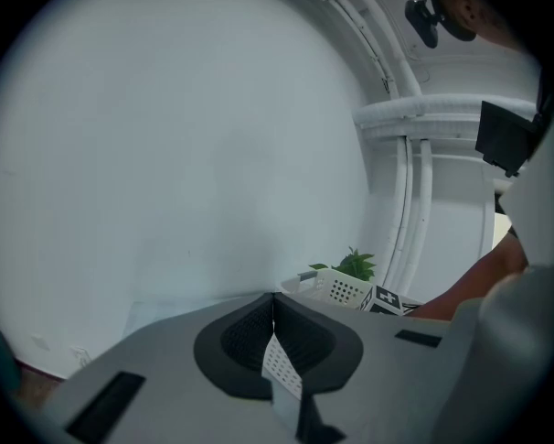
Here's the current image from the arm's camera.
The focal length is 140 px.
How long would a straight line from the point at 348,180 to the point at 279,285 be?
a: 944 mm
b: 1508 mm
a
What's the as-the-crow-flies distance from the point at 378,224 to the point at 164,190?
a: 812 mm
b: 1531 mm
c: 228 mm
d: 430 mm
b
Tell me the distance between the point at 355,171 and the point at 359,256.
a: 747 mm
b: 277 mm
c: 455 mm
a
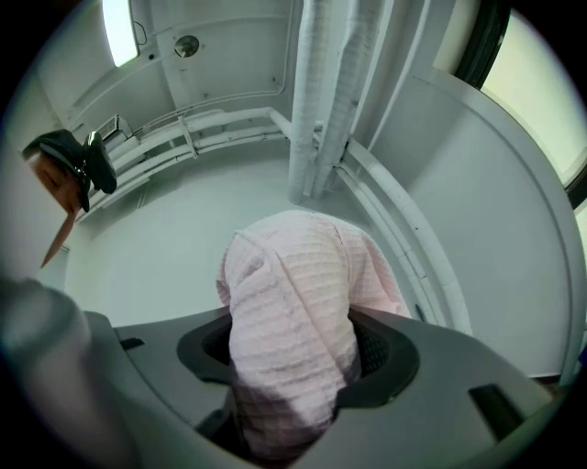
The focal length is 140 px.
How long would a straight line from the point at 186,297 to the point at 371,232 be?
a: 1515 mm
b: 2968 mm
a
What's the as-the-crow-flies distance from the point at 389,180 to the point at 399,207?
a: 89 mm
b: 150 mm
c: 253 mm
b
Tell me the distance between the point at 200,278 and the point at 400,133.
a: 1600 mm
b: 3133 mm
a
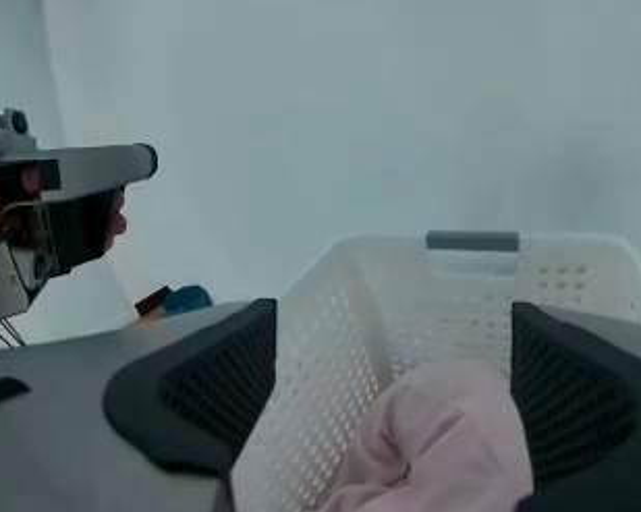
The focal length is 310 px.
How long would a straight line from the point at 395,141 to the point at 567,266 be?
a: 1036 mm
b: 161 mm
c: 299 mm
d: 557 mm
c
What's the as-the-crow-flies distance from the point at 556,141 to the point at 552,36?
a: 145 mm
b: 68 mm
a
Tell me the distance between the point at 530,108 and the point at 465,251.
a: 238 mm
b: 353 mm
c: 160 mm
a
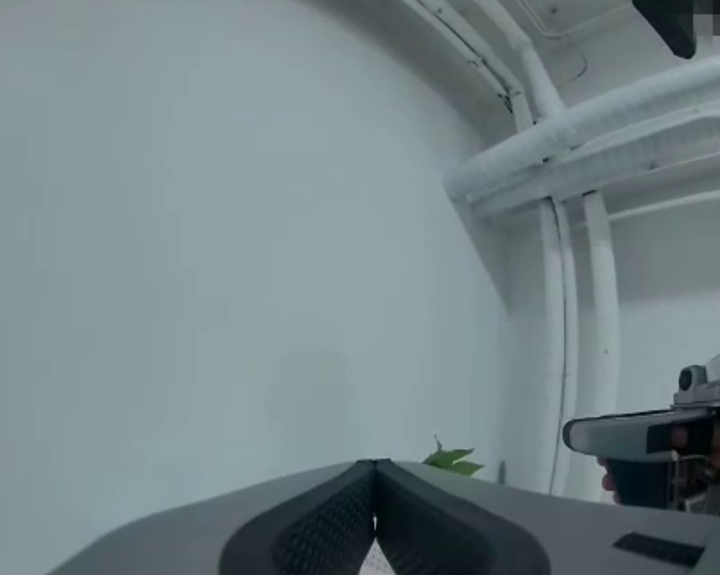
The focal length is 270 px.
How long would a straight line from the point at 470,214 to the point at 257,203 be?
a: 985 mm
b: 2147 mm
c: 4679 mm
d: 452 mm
a
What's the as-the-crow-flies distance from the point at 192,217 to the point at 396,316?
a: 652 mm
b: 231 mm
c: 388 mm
a
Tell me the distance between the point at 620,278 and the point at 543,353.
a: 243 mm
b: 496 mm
b
